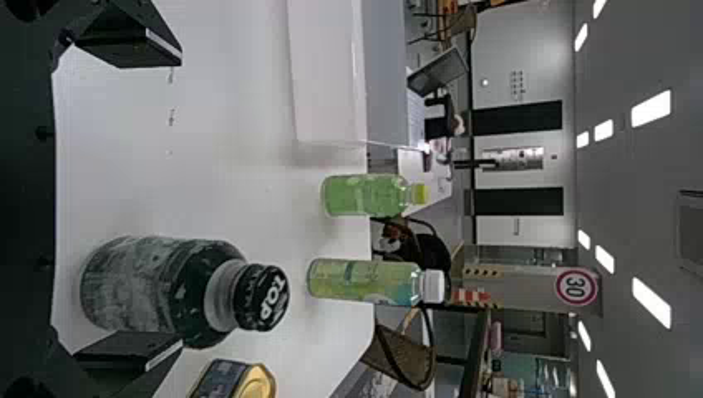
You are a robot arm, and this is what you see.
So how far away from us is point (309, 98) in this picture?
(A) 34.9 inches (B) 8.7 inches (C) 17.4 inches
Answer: (C) 17.4 inches
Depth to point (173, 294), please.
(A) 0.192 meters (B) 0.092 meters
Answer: (A) 0.192 meters
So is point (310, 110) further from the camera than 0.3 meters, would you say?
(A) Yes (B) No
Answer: (A) Yes
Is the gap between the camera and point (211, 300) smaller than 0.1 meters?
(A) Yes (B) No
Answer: (B) No
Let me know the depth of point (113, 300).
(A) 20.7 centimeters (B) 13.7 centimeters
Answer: (A) 20.7 centimeters
